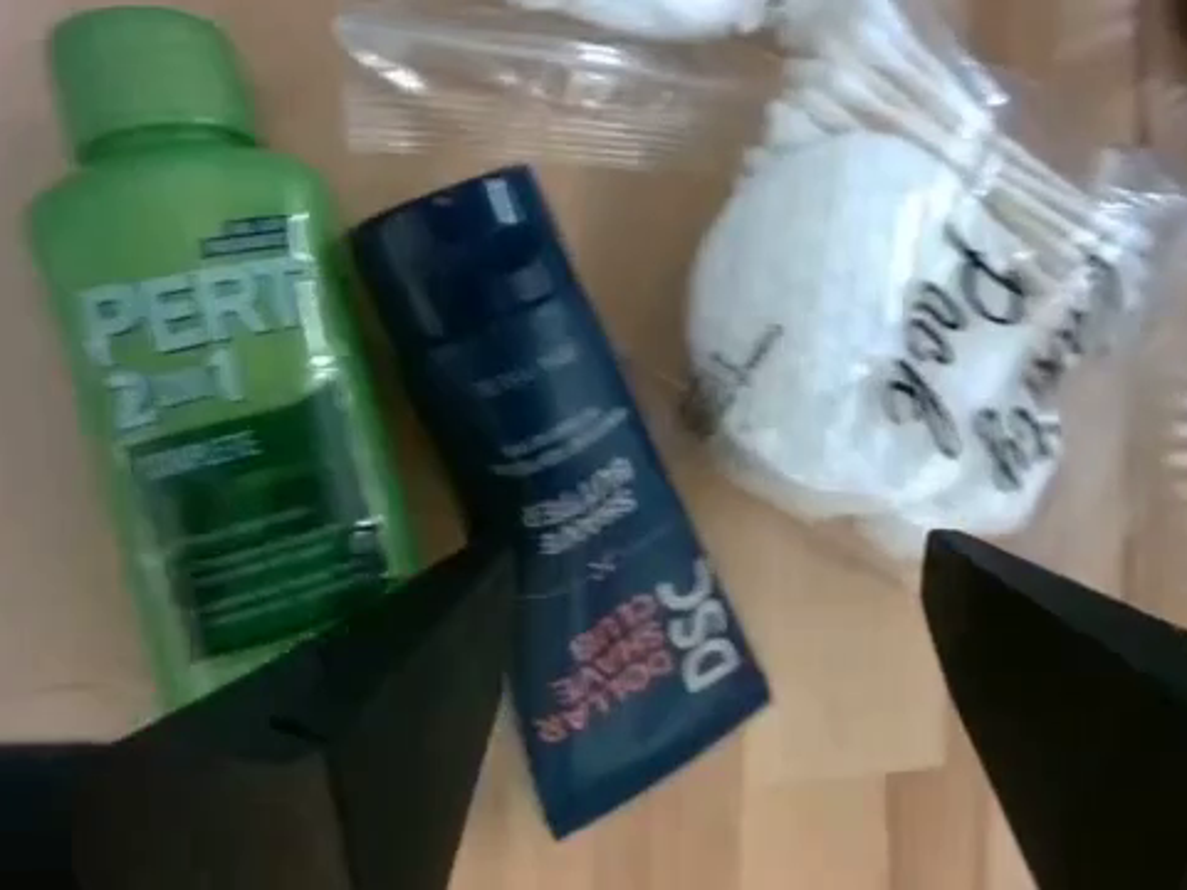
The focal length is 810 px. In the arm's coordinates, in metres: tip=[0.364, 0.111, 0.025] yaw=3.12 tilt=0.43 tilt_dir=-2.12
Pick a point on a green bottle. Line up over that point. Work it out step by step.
Green bottle: pixel (184, 231)
Spot straight below the gripper: (699, 559)
Offset right in the picture ≈ -0.070 m
Offset up in the picture ≈ 0.043 m
Picture right, in the arm's axes = (cos(yaw), sin(yaw)) = (cos(3.12), sin(3.12)) = (-1.000, 0.022)
Picture up, in the arm's axes = (-sin(yaw), cos(yaw)) = (-0.022, -1.000)
Move = offset right × picture right + offset up × picture up = -0.070 × (-1.000, 0.022) + 0.043 × (-0.022, -1.000) = (0.069, -0.045) m
New position = tip + move = (0.364, 0.111) + (0.069, -0.045) = (0.433, 0.066) m
Length of the move = √(0.069² + (-0.045)²) = 0.082 m
Lined up to begin with (within 0.02 m)? 0.082 ≥ 0.02, so no
